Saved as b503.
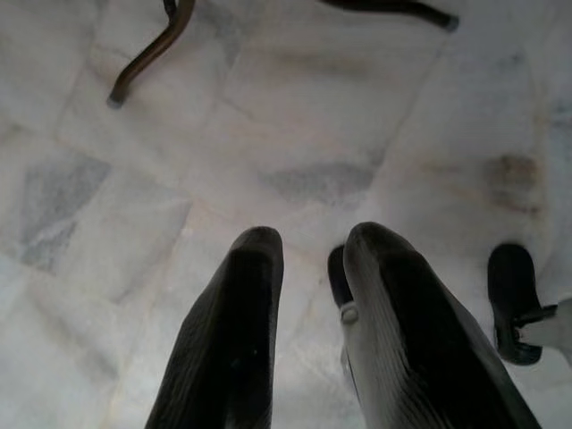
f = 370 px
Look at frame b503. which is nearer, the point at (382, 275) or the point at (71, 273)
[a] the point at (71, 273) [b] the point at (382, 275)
[b]
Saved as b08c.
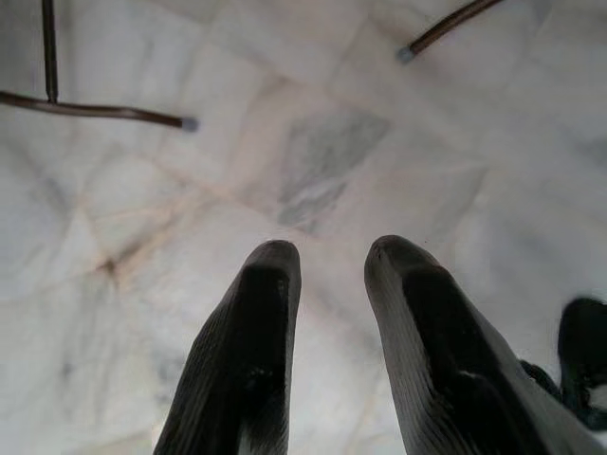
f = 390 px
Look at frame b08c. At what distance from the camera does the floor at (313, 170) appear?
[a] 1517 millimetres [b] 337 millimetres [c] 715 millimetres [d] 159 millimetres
[c]
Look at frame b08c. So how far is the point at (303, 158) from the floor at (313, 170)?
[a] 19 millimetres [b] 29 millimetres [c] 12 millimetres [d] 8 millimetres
[b]
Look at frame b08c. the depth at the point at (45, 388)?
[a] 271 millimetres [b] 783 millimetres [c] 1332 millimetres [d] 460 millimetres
[b]
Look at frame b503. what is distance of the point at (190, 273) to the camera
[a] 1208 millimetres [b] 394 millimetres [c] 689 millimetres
[c]
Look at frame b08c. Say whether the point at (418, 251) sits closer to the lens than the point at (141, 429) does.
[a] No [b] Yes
[b]
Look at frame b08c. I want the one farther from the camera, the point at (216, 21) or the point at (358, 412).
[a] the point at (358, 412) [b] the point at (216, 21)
[b]
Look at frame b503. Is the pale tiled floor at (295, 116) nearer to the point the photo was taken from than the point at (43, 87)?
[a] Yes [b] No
[a]
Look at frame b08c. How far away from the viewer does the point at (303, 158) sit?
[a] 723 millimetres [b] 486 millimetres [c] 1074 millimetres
[a]
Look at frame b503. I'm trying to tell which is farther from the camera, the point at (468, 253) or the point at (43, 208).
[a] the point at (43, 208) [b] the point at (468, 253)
[a]
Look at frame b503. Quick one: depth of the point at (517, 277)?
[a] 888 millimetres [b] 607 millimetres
[b]
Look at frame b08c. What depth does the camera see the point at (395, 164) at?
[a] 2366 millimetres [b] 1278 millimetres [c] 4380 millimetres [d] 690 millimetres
[d]
